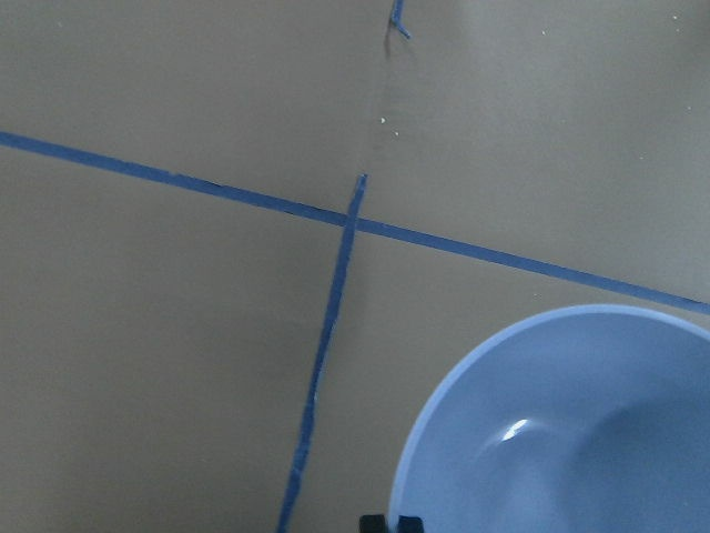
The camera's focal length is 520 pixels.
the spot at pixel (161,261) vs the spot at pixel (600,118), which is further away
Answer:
The spot at pixel (600,118).
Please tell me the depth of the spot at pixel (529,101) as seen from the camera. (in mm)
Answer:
About 432 millimetres.
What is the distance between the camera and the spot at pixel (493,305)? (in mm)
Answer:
About 398 millimetres.
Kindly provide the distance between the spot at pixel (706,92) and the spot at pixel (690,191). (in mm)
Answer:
About 99 millimetres.
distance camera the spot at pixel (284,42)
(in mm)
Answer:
About 397 millimetres.
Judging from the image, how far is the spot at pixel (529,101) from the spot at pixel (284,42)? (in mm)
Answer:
About 206 millimetres.
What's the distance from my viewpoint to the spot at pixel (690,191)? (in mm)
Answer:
About 450 millimetres.
